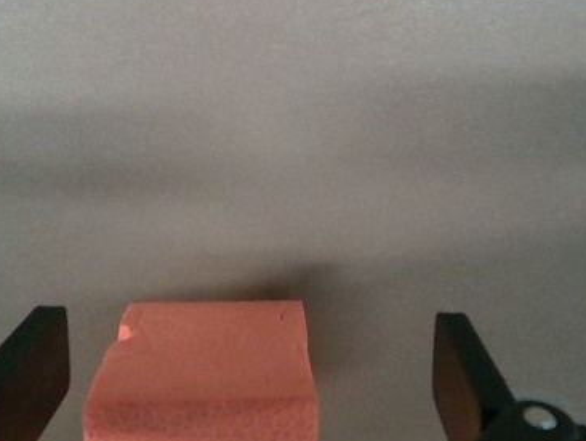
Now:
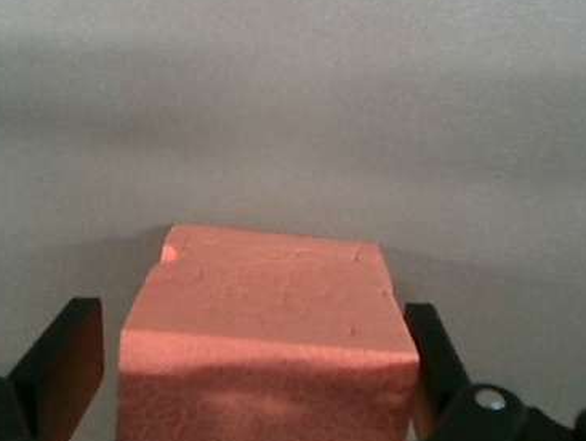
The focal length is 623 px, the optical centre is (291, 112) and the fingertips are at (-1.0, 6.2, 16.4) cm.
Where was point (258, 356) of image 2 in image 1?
[193, 411]
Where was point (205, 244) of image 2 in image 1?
[155, 319]
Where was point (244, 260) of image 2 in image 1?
[186, 330]
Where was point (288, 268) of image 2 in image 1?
[223, 333]
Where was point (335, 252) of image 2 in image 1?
[263, 314]
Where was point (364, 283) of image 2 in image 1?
[284, 338]
